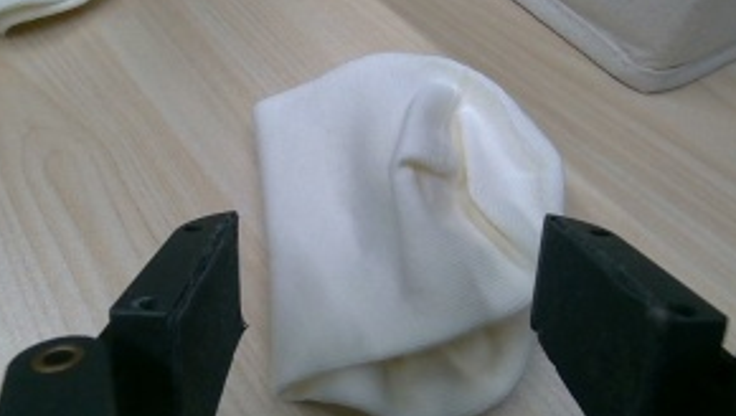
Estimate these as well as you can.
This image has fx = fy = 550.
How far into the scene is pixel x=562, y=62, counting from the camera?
About 190 millimetres

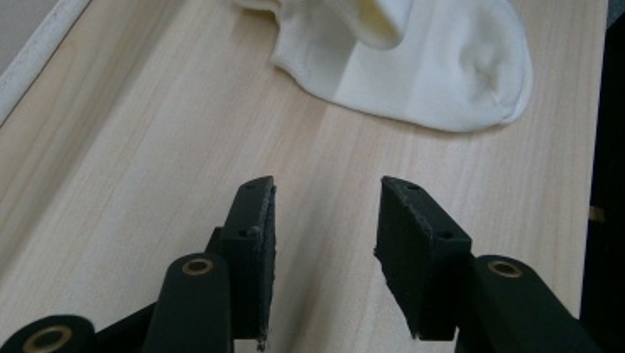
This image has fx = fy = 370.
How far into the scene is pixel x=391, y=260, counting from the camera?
About 96 millimetres

